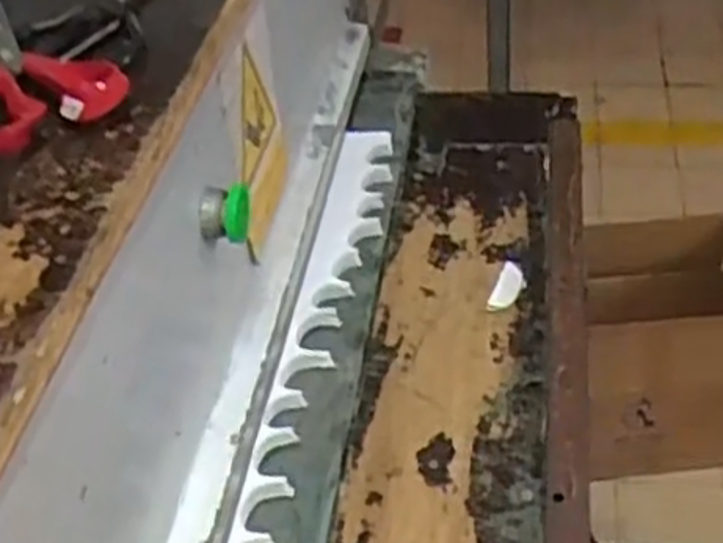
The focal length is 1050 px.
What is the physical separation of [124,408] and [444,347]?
1.062 ft

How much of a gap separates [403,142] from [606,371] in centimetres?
77.9

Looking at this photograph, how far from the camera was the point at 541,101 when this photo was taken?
43.70 inches

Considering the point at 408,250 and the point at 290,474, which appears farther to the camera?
the point at 408,250

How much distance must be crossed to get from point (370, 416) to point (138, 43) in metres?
0.316

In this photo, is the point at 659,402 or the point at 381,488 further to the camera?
the point at 659,402

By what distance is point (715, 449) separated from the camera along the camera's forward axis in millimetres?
1842

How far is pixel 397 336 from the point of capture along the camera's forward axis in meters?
0.858

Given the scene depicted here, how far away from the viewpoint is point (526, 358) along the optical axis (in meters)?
0.823

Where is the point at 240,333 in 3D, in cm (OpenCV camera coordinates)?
(-8.7, 4.5, 78.2)

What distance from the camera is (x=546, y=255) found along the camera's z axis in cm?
88.7

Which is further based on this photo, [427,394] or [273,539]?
[427,394]

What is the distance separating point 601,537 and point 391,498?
3.887ft

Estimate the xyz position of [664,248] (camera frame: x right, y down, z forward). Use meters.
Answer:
(0.544, -0.040, 1.835)

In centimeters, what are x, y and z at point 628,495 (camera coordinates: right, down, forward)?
(48.4, 40.7, 187.8)

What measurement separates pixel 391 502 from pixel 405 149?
43.0 centimetres

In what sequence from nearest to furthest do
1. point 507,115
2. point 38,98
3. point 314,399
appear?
point 38,98, point 314,399, point 507,115

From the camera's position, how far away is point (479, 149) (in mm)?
1030

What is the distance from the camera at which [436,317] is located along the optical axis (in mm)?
868

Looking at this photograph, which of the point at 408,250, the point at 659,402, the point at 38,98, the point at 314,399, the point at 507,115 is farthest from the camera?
the point at 659,402

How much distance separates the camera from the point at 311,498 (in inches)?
28.97

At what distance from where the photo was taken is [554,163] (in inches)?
37.42

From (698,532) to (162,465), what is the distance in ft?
4.555
